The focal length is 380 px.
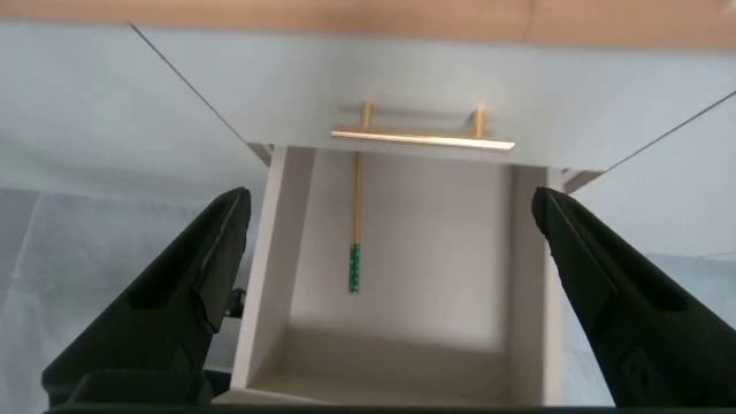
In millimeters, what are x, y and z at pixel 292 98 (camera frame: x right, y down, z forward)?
(-56, -82, 290)

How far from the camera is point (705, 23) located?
178 mm

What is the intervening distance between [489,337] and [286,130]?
405mm

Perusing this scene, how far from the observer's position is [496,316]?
54.3 cm

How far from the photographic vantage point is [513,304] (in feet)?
1.731

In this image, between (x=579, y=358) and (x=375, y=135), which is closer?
(x=375, y=135)

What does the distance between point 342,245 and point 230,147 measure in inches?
9.61

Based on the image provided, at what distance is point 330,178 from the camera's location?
0.610 metres

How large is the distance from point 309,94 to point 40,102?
0.868 ft

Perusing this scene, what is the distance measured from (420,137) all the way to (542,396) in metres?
0.321

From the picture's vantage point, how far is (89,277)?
993 millimetres

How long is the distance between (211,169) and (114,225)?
70.0 cm

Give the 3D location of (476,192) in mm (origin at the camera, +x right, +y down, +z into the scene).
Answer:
(172, -20, 586)

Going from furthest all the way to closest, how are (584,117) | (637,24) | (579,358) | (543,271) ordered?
(579,358) > (543,271) > (584,117) > (637,24)

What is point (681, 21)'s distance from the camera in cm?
17.9

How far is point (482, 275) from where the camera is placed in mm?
564

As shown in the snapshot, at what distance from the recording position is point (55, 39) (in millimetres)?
240

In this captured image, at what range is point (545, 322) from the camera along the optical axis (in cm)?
42.3

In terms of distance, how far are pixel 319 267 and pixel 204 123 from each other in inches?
11.59

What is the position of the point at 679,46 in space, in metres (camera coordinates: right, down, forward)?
(0.152, -0.077, 0.181)

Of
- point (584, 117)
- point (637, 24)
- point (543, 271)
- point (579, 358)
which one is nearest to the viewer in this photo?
point (637, 24)

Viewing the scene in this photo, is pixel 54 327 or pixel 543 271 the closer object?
pixel 543 271

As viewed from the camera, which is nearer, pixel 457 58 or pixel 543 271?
pixel 457 58
